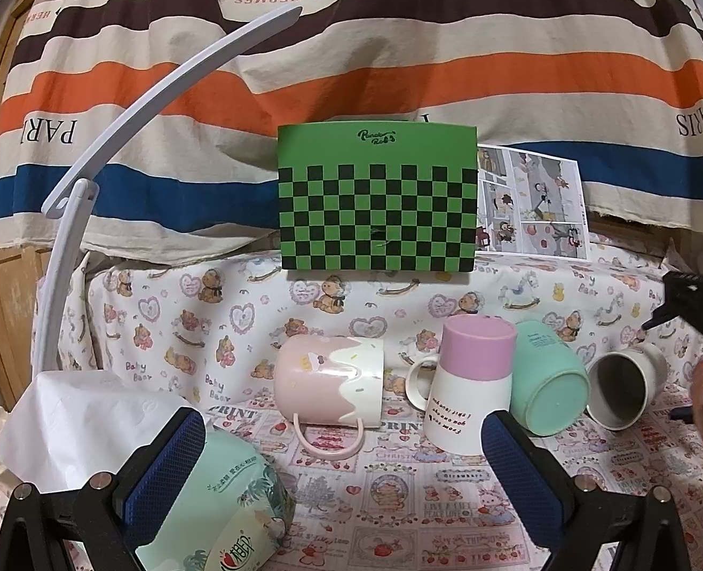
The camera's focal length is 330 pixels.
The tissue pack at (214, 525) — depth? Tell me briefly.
12.6 centimetres or so.
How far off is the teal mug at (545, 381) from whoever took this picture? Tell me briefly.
The teal mug at (545, 381) sits about 23.0 centimetres away.
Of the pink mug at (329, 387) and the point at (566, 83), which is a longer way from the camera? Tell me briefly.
The point at (566, 83), I'd say.
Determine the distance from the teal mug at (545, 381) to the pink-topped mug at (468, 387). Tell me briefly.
Around 7.1 centimetres, point to point.
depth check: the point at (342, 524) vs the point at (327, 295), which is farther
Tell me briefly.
That would be the point at (327, 295).
